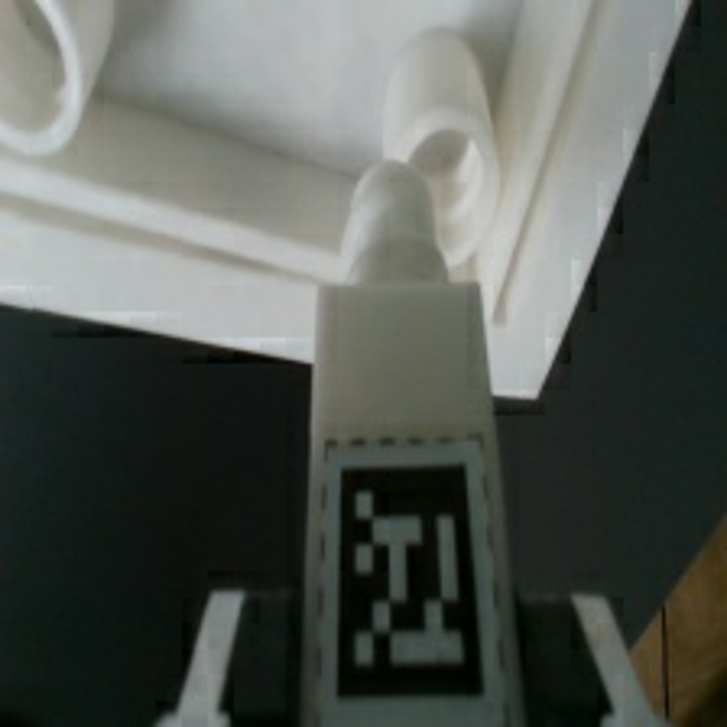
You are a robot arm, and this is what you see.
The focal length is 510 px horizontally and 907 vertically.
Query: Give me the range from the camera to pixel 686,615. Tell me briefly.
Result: Approximately 117.8 centimetres.
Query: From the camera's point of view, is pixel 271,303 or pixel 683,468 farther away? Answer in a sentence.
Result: Pixel 683,468 is the farther one.
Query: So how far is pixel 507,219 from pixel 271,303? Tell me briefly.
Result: Looks like 7.4 centimetres.
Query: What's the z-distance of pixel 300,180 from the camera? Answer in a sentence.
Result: I'd say 16.8 centimetres.
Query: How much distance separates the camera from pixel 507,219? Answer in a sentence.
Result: I'd say 15.3 centimetres.
